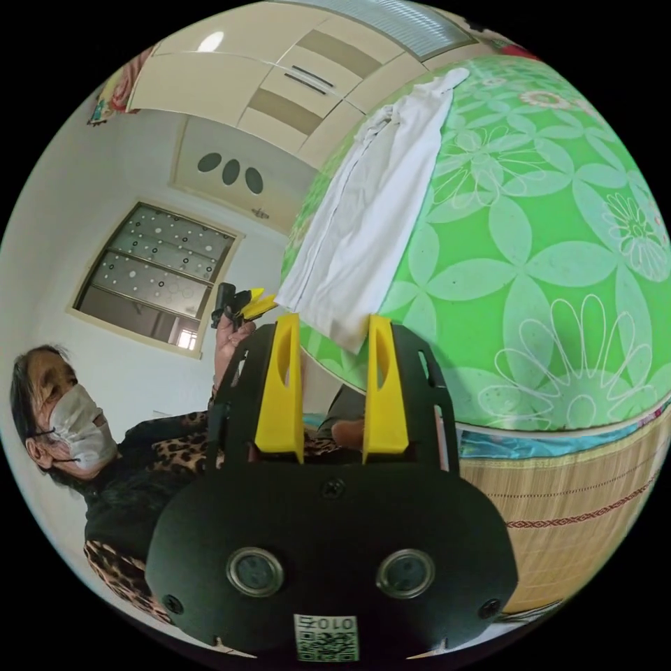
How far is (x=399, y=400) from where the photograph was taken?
0.239 feet

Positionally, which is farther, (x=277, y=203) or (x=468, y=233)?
(x=277, y=203)

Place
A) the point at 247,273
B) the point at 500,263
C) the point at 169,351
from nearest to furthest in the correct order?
the point at 500,263 < the point at 169,351 < the point at 247,273

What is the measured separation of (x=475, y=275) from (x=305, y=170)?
2.163m

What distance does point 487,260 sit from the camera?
0.379 ft

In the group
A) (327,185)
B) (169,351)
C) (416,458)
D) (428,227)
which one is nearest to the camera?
(416,458)

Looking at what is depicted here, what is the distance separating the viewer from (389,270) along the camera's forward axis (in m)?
0.188

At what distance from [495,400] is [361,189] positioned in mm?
384

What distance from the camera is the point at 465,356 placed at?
0.390 ft

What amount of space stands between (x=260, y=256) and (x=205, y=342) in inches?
46.84

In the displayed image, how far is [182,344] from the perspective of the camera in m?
1.531

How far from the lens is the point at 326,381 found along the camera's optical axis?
1.835m

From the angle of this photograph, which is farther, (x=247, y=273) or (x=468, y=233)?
(x=247, y=273)

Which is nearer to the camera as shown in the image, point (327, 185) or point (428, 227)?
point (428, 227)

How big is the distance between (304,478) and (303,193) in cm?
239.9

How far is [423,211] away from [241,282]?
7.159 feet

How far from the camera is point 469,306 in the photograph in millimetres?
124

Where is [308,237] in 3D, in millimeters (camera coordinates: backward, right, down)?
(-444, -63, -257)

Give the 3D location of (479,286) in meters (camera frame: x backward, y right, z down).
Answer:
(-0.119, 0.109, -0.041)

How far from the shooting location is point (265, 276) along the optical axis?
2140mm

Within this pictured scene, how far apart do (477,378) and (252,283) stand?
2.290 m

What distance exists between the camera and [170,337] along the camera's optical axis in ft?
4.809

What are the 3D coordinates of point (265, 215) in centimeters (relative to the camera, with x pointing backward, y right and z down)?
(-207.0, -86.1, -157.3)
